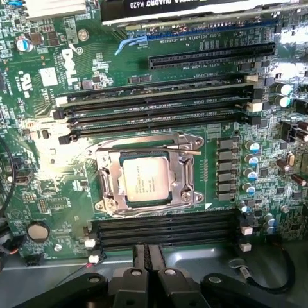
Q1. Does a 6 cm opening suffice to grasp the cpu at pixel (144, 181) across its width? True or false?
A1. True

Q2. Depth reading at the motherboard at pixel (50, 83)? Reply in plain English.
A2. The motherboard at pixel (50, 83) sits 20.2 cm from the camera.

